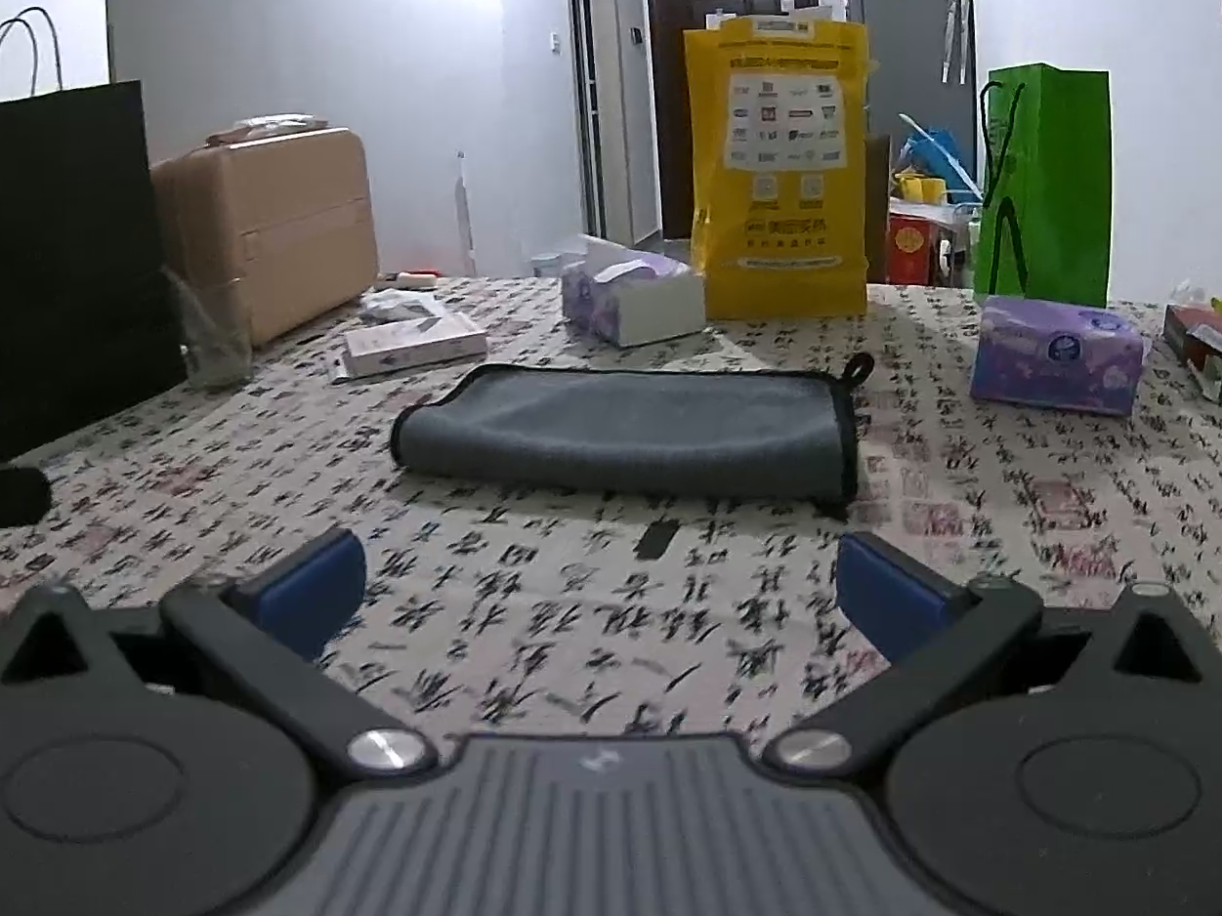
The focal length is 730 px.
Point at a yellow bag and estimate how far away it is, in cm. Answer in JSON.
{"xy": [778, 95], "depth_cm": 63.0}
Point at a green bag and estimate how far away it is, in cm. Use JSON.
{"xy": [1043, 245], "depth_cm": 58.7}
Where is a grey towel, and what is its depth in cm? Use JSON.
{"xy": [528, 408], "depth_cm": 51.1}
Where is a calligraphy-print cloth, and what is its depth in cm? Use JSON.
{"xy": [512, 610], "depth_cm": 32.7}
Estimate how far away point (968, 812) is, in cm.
4.4
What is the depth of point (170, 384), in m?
0.66
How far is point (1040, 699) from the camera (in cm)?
5.6
